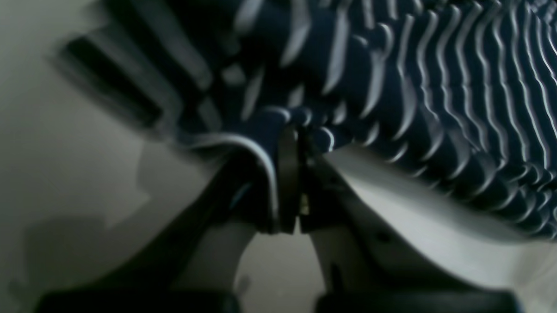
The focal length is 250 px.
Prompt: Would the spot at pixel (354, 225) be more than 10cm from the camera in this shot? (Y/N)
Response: N.

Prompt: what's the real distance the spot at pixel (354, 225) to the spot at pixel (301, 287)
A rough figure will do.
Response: About 14cm.

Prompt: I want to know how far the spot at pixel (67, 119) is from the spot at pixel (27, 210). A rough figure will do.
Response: About 6cm.

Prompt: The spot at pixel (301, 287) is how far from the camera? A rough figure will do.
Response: About 18cm.

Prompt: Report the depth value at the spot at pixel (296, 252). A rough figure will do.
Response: About 18cm.

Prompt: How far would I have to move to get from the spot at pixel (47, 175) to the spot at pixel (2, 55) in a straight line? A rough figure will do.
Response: About 8cm.

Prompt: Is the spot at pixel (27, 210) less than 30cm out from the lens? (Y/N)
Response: Y.

